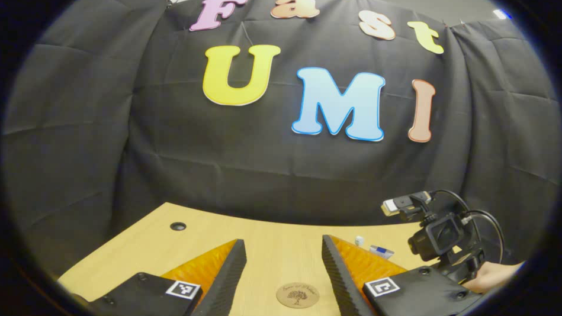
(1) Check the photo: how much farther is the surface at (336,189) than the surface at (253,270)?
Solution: 40cm
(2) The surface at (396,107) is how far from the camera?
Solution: 78cm
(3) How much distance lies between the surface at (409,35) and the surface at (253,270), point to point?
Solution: 146cm
